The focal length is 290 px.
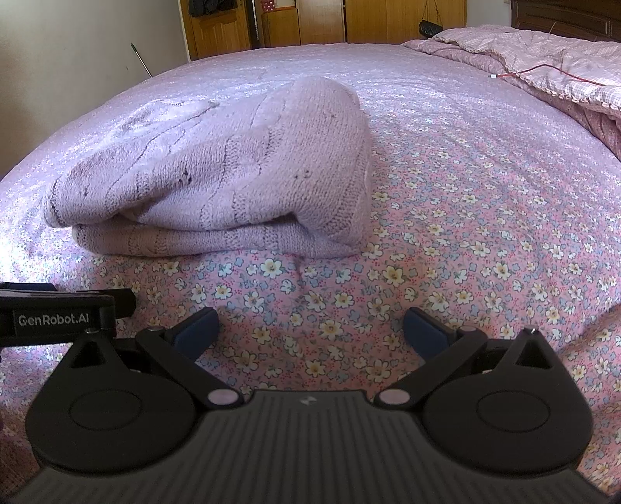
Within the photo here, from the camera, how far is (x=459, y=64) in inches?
29.48

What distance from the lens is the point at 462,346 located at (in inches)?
2.91

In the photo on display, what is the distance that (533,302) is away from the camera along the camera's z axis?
0.136 meters

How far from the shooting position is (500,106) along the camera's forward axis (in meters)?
0.402

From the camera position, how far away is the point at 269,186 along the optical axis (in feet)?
0.471

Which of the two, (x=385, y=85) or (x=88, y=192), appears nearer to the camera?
(x=88, y=192)

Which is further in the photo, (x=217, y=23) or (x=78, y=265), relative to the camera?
(x=217, y=23)

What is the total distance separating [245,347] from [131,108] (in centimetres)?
80.1

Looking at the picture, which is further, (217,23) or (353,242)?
(217,23)

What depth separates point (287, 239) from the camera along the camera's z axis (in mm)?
170

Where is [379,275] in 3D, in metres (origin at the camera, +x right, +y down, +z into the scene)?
(0.038, 0.017, 0.162)

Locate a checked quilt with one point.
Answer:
[543, 58]

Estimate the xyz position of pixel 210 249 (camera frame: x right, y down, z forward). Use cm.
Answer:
(-6.4, 0.2, 17.7)

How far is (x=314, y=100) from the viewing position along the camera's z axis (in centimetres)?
19.1

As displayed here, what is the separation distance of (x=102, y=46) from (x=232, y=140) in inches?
107.06

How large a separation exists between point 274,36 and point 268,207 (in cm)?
314.0

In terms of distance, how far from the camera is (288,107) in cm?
18.5

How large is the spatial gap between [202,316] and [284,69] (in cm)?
73.8
